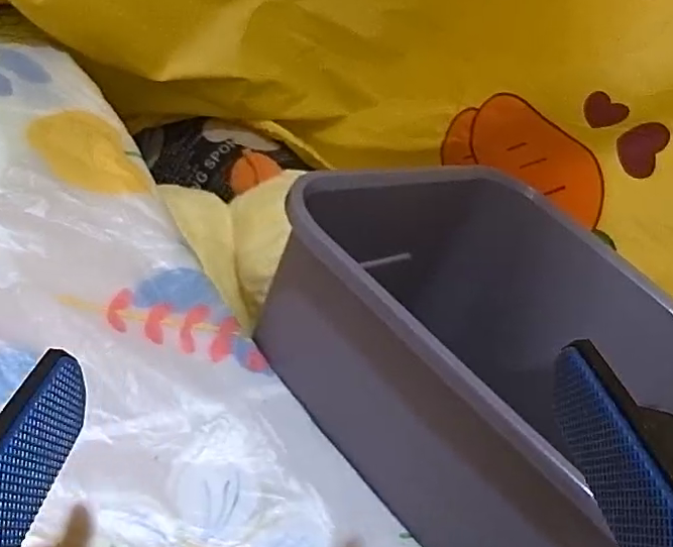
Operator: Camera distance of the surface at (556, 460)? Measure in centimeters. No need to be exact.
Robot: 18 centimeters
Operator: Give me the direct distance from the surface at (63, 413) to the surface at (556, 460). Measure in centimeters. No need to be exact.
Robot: 15 centimeters
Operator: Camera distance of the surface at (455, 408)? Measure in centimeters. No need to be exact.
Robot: 21 centimeters
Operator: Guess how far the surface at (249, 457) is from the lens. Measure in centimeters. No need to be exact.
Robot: 23 centimeters
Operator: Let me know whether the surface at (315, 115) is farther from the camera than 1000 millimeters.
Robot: No
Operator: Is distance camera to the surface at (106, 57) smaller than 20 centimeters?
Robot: No
